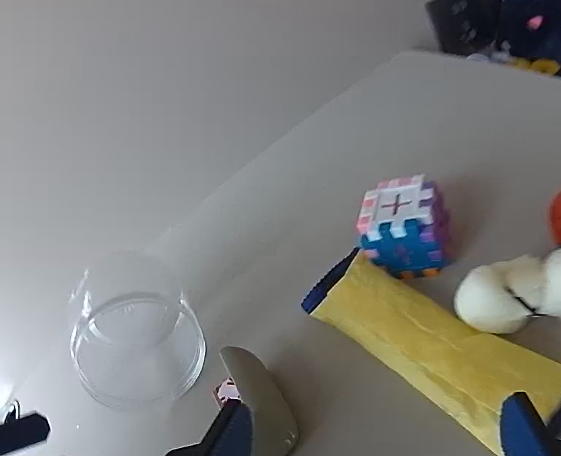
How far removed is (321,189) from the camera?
0.342 meters

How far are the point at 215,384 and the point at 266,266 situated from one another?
9.0cm

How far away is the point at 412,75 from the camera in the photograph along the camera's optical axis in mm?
405

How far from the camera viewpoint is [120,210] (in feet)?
1.330

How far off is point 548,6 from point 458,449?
44.2cm

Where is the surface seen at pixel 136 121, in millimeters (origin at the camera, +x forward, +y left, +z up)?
(380, 131, 96)

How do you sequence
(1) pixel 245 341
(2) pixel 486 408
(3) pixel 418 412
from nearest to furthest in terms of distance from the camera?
(2) pixel 486 408 → (3) pixel 418 412 → (1) pixel 245 341

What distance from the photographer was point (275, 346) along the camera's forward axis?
25.5cm

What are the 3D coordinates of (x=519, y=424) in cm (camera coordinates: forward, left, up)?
(8.5, -5.4, -4.5)

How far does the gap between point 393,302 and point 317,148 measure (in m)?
0.212

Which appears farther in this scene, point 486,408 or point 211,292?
point 211,292

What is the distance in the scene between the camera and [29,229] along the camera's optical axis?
14.65 inches

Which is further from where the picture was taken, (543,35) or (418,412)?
(543,35)

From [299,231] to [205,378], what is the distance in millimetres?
121

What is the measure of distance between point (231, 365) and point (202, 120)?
25.7 cm

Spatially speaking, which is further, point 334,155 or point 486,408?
point 334,155

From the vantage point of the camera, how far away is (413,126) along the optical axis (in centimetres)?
34.1

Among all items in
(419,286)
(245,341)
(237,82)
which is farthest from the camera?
(237,82)

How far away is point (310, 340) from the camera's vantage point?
0.244 meters

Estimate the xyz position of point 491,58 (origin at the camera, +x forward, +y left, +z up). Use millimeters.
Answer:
(480, -246, 219)

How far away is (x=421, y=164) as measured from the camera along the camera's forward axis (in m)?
0.300

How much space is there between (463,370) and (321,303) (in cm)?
9.4

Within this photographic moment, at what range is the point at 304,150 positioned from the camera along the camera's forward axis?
39.9 centimetres
